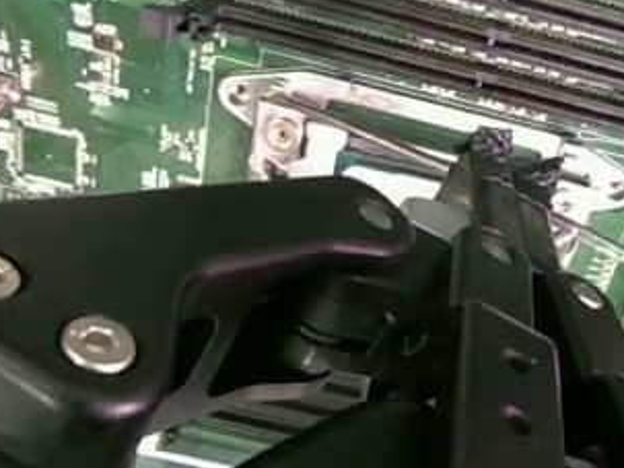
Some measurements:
<question>Pick the farther one: the spot at pixel (23, 5) or the spot at pixel (538, 446). Format: JSON</question>
<answer>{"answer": "spot at pixel (23, 5)"}</answer>
<question>How much distance separates the camera from the spot at pixel (363, 11)? I need it in millimeters. Format: JSON</question>
<answer>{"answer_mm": 178}</answer>
<question>Depth check: which is nearer the camera, the spot at pixel (227, 234) or the spot at pixel (396, 75)? Format: JSON</question>
<answer>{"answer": "spot at pixel (227, 234)"}</answer>
<question>Between the spot at pixel (538, 446) and the spot at pixel (202, 77), how far is it? I need it in millimeters. Format: JSON</question>
<answer>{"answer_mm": 142}</answer>
<question>what's the real distance the spot at pixel (396, 75) to the spot at pixel (227, 234)
I need it in millimeters. Format: JSON</question>
<answer>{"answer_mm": 99}</answer>
